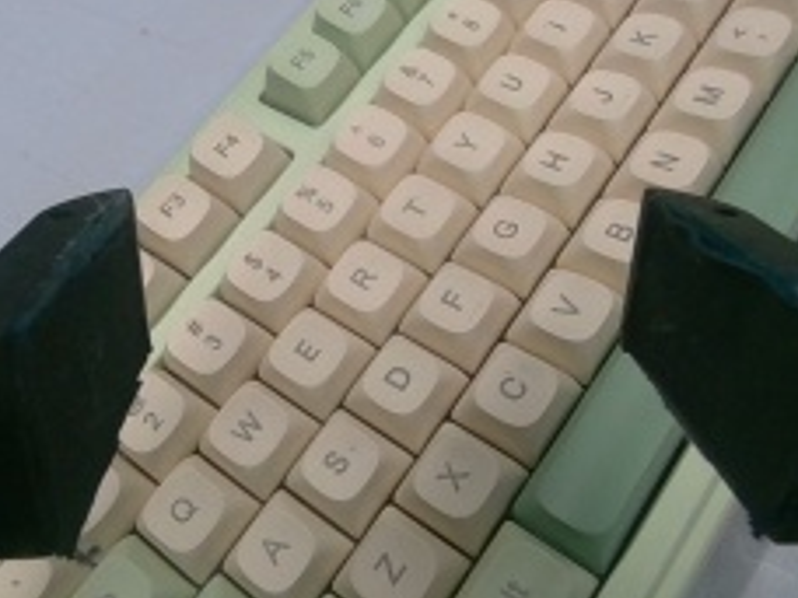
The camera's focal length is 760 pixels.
### With the gripper opened to 30 millimetres, will the letter key @ (376, 379) fit between the fingers? Return a boolean.
True

### Please report the distance between the lens and the letter key @ (376, 379). Use a full sentence.
The camera depth at the letter key @ (376, 379) is 144 millimetres.

